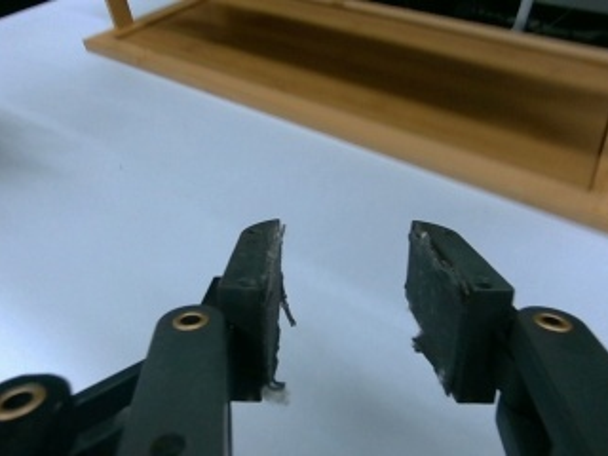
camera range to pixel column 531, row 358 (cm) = 6.2
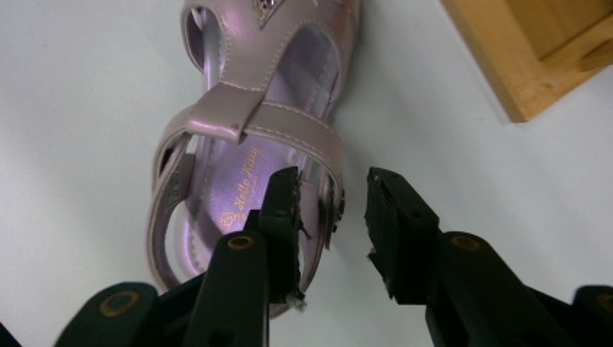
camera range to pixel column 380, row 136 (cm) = 15.7
